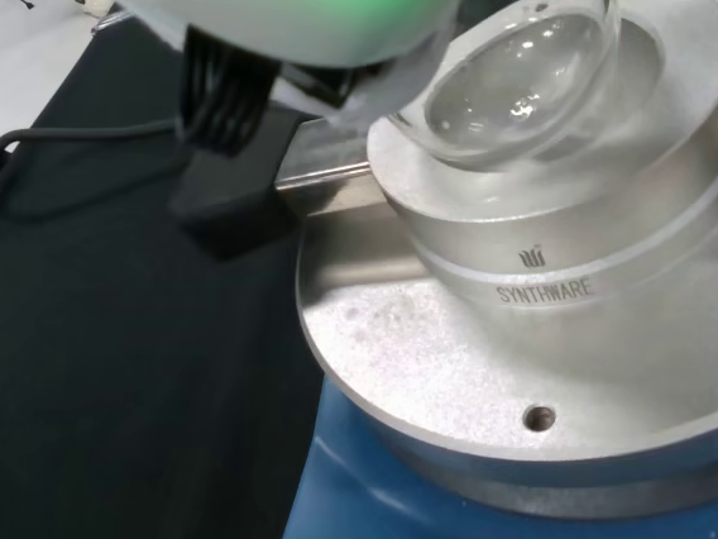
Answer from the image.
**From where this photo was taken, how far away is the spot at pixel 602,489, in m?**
The spot at pixel 602,489 sits about 0.156 m away.

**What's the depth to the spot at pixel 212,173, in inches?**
Around 8.1 in.

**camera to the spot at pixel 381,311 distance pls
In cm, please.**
About 18.0 cm.

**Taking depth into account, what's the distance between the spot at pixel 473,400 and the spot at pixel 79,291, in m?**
That's roughly 0.297 m.

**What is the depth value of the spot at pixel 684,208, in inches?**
It's 5.8 in away.

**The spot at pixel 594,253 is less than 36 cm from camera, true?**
Yes

